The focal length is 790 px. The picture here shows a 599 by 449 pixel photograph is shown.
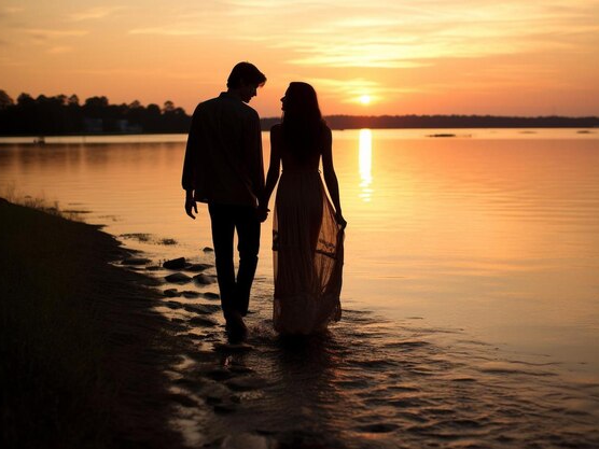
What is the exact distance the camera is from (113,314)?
9225 mm

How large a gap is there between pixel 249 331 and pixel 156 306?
6.07ft

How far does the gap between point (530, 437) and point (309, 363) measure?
2.36 m

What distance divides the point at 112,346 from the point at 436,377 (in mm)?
3117

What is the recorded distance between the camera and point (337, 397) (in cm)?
642

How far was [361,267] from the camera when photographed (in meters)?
14.8

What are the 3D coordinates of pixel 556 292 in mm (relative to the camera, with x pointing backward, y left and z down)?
(-12625, -4101, 1083)

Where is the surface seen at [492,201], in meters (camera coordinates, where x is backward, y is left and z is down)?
(-28.74, -7.02, -0.82)

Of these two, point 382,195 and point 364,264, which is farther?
point 382,195

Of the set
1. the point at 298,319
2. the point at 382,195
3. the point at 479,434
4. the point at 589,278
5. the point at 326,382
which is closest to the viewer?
the point at 479,434

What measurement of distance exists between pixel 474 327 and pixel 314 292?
8.39ft

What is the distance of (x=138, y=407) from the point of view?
6092 mm

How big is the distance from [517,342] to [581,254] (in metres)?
8.42

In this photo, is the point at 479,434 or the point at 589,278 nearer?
the point at 479,434

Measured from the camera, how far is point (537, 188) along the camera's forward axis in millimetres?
35390

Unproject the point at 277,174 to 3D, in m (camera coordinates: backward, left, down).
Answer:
(-8.18, 0.23, -0.51)

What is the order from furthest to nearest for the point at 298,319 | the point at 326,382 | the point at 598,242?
the point at 598,242
the point at 298,319
the point at 326,382

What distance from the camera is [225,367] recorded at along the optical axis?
729 centimetres

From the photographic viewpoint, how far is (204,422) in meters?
5.90

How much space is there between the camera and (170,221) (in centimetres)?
2246

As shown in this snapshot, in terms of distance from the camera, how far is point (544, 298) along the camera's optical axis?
12060 mm

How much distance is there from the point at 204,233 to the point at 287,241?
11.4 metres

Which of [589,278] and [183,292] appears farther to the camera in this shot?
[589,278]
